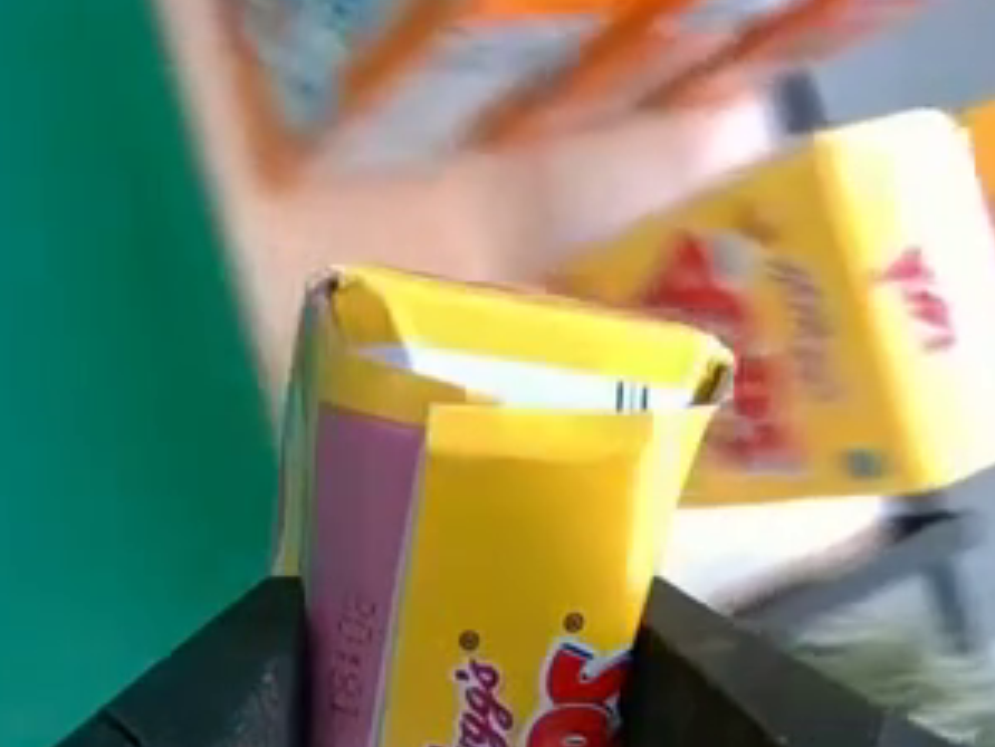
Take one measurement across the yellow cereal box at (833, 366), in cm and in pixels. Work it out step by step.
True size: about 7.6 cm
Edges: (747, 173), (891, 494)
Size in pixels = sqrt((891 - 747)^2 + (494 - 173)^2) = 352 px
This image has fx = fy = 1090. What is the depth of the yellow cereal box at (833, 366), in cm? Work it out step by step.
Depth = focal length * true size / size in pixels = 1090 * 7.6 / 352 = 23.5 cm
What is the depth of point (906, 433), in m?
0.22
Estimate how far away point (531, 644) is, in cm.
9.6
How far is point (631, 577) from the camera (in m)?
0.10
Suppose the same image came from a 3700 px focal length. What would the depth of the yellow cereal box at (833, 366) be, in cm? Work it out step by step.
Depth = focal length * true size / size in pixels = 3700 * 7.6 / 352 = 79.9 cm
